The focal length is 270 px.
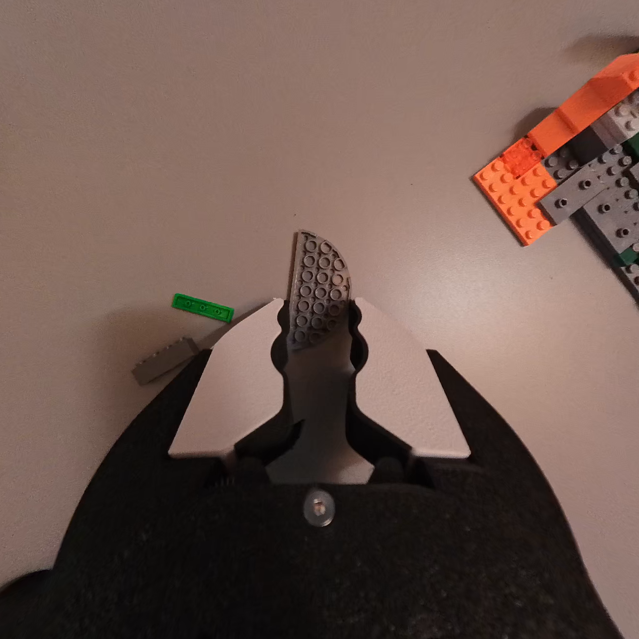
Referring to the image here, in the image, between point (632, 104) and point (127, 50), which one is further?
point (127, 50)

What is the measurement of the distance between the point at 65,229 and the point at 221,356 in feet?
0.445

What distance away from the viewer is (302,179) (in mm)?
149

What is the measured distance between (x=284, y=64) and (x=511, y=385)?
0.219 m

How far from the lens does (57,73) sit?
5.78 inches

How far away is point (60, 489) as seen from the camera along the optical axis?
0.483ft

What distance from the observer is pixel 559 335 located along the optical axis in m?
0.150

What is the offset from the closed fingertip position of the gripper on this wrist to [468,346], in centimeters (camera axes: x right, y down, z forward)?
(8.3, 2.4, 0.6)

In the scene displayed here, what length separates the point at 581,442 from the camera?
0.495 ft

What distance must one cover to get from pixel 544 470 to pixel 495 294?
103 mm

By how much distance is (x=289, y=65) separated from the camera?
148 mm

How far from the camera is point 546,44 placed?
149mm

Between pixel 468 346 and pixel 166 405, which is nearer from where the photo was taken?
pixel 166 405

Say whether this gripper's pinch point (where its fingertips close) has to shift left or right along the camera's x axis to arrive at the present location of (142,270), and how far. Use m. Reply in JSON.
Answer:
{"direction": "left", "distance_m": 0.098}

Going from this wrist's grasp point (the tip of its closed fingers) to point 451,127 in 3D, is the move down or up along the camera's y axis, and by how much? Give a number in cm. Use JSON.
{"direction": "up", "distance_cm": 9.9}

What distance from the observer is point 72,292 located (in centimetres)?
14.7

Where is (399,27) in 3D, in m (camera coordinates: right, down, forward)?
(0.044, -0.162, 0.149)

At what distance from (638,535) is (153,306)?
0.986 ft

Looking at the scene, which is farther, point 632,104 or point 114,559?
point 632,104

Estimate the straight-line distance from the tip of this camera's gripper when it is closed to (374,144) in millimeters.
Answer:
94

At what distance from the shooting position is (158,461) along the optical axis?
6.1 cm

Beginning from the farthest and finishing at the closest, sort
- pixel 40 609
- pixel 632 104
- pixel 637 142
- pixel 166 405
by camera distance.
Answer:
pixel 637 142 → pixel 632 104 → pixel 166 405 → pixel 40 609

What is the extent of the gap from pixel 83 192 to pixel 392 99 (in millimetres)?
179

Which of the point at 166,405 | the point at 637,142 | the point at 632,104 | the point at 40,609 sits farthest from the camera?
the point at 637,142

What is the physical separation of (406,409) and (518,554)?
33 mm

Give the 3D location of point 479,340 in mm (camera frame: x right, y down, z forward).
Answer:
(90, 12, 150)

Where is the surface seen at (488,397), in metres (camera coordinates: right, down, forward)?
(0.095, 0.044, 0.150)
